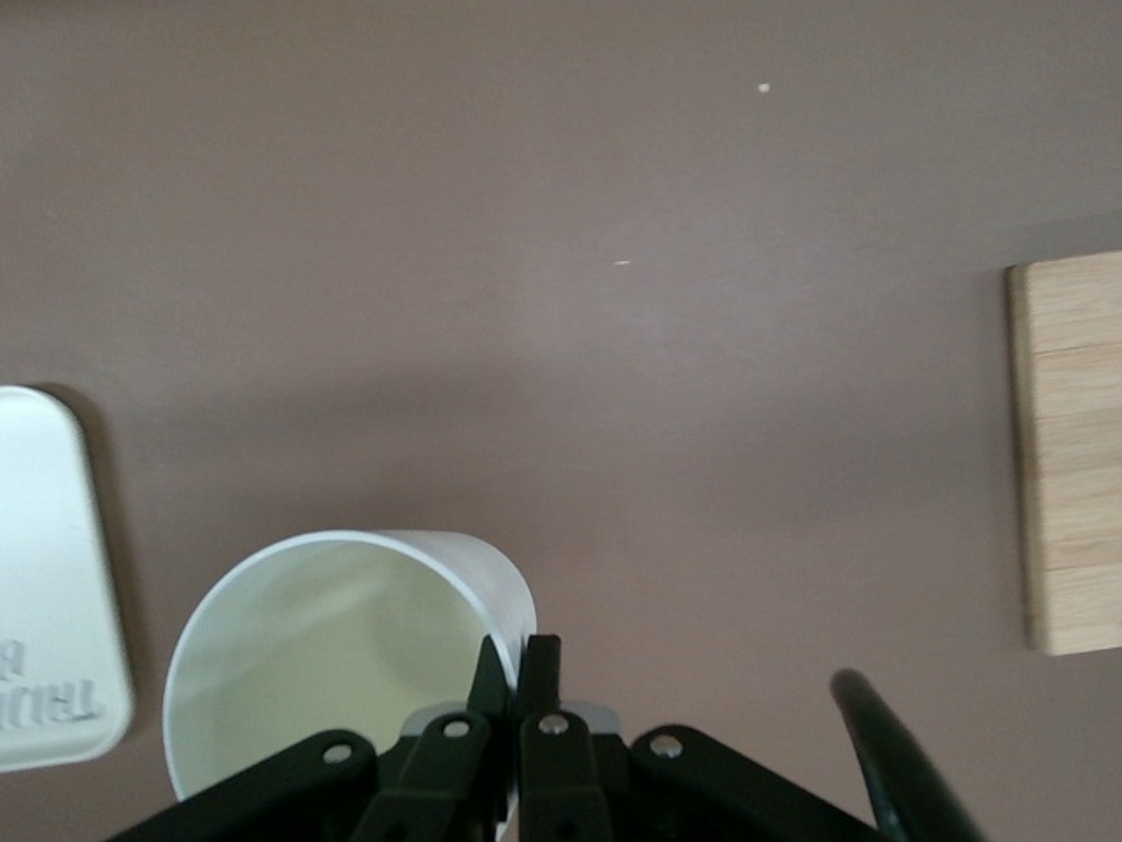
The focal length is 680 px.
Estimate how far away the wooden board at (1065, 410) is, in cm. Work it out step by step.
True span: about 23.7 cm
Opposite edges: (1065, 260), (1065, 653)
Span in the image = 653 - 260 = 393 px
Distance from the camera = focal length * true span / span in the image = 680 * 23.7 / 393 = 41.0 cm
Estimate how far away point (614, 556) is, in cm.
40.6
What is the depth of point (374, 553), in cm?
20.6
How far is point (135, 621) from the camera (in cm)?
39.9
